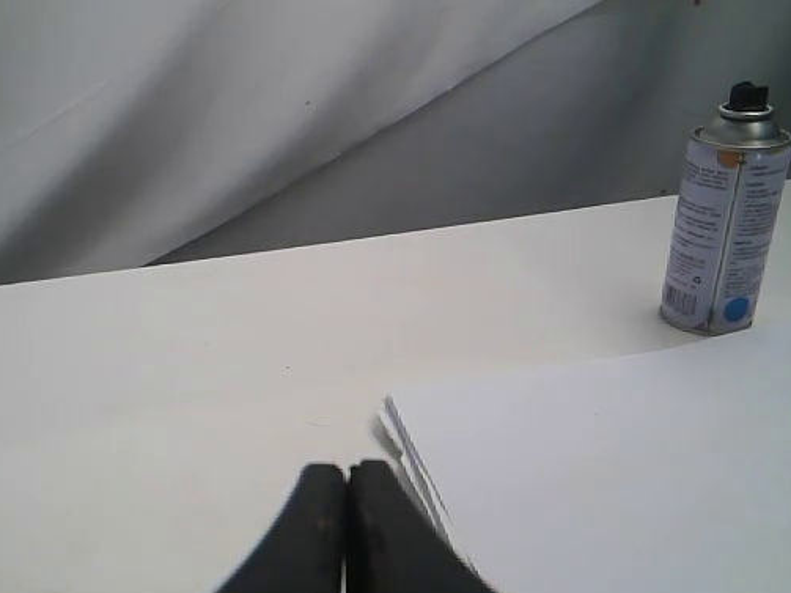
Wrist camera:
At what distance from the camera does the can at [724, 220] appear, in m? Estimated at 0.496 m.
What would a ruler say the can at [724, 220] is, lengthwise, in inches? My estimate is 6.4 in.
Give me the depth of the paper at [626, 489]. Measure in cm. The paper at [626, 489] sits about 40.2 cm away.
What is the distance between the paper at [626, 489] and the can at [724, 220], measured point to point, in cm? Roughly 20.4 cm in a straight line.
